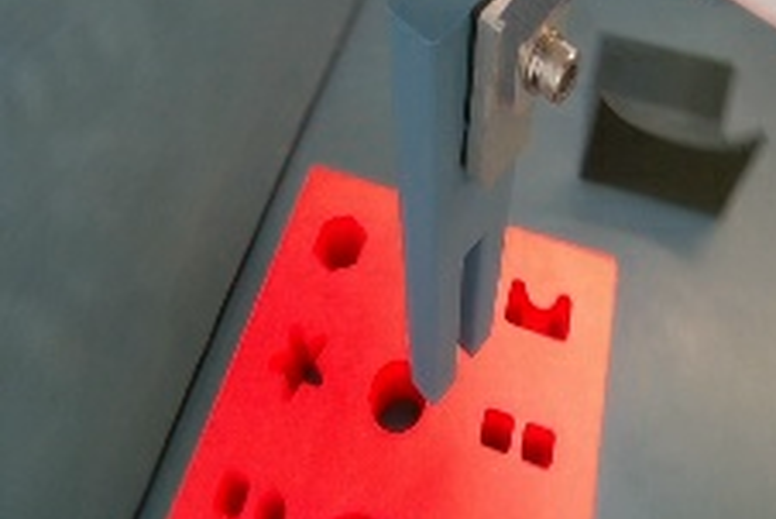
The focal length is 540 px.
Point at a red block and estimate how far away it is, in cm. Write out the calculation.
Position in the image: (297, 489)
Endpoints: (226, 390), (593, 504)
Size in pixels = √((593 - 226)² + (504 - 390)²) = 384 px
Physical size ≈ 22.6 cm
Depth = focal length × physical size / size in pixels = 540 × 22.6 / 384 = 31.8 cm
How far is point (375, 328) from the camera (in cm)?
35.1
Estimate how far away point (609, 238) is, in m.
0.44
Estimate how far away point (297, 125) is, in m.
0.49
